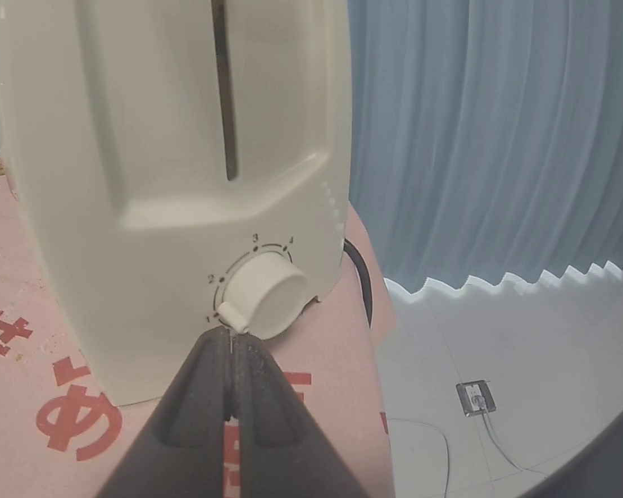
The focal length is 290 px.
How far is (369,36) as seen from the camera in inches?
26.62

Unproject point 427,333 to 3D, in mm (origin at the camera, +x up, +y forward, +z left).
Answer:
(-313, 1075, -423)

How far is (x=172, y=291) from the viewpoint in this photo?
0.082 m

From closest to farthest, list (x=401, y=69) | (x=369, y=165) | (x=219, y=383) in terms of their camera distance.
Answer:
(x=219, y=383) < (x=401, y=69) < (x=369, y=165)

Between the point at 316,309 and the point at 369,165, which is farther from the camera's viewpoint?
the point at 369,165

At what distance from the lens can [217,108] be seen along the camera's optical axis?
6.9cm

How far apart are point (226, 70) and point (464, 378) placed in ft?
3.687

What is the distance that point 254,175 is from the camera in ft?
0.295

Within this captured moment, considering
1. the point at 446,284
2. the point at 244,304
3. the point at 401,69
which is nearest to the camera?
the point at 244,304

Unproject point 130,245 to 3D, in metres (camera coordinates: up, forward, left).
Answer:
(-0.001, 0.067, 0.046)

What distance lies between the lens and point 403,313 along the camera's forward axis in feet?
3.753

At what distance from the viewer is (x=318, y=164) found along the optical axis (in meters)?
0.111

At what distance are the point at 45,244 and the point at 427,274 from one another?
4.237 ft

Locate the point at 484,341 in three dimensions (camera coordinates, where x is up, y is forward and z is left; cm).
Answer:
(-35.5, 104.6, -64.1)

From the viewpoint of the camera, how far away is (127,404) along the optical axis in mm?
97

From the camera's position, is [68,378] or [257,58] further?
[68,378]

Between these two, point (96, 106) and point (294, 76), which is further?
point (294, 76)

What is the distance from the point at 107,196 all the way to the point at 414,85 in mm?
915

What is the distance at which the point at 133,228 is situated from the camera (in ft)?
0.215

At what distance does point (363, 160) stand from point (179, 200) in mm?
906

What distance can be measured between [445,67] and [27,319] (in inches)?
39.99

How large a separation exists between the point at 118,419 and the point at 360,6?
90.9 cm

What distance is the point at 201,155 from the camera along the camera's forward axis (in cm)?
7.2
